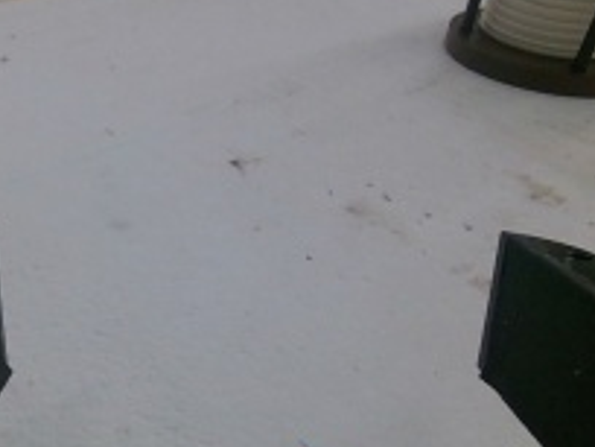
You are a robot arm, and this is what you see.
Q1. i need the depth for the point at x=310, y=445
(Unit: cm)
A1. 15.0 centimetres

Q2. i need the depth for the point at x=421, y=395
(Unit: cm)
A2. 16.9 centimetres

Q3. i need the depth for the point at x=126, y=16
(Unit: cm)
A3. 39.4 centimetres

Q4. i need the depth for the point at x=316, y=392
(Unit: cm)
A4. 16.4 centimetres

